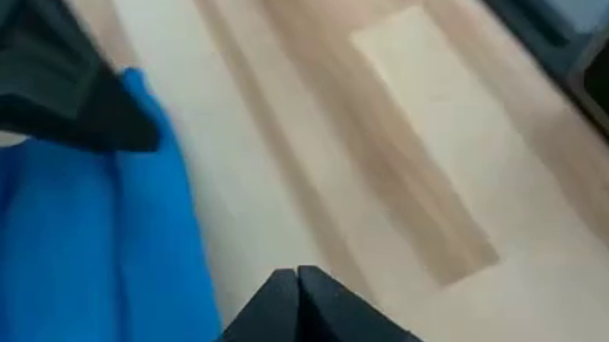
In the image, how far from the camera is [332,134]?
8.82 inches

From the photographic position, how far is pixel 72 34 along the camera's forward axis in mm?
188

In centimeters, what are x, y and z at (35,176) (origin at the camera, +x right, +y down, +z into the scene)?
(-11.4, 0.2, 21.8)

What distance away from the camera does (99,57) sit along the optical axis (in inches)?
7.75

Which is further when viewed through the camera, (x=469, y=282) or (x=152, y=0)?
(x=152, y=0)

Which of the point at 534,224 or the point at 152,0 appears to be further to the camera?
the point at 152,0

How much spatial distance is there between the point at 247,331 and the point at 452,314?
0.430 feet

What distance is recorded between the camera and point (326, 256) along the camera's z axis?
201 millimetres

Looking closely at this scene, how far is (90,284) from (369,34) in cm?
15.7

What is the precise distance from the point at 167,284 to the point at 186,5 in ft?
0.446

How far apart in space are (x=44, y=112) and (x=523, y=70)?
0.185m

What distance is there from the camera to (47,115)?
183mm

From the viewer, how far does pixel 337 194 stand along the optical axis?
0.212 m

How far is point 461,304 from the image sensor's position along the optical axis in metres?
0.190

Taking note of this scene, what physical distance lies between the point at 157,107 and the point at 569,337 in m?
0.176

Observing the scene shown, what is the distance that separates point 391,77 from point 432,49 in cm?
2.2

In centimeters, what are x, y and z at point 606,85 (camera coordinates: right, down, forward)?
(10.1, -2.8, 19.5)

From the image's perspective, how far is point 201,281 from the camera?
0.634ft

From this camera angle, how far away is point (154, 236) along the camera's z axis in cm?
20.2

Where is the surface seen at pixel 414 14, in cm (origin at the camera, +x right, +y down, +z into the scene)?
(4.7, -6.8, 24.7)
